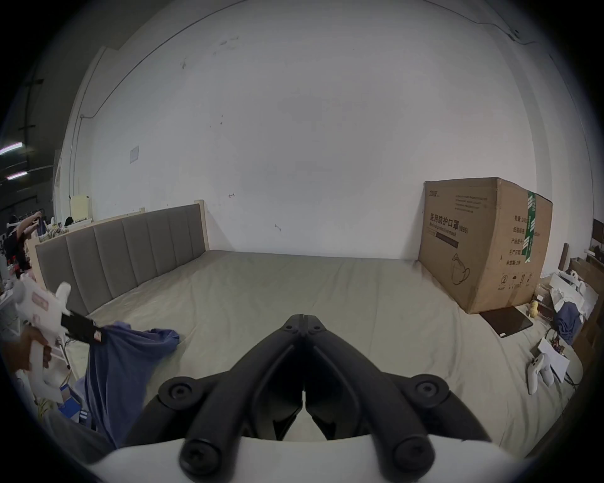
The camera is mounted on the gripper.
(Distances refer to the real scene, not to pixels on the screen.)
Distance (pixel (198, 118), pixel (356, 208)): 136.8 cm.
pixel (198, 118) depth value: 102.9 cm.
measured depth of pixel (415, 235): 98.7 cm.
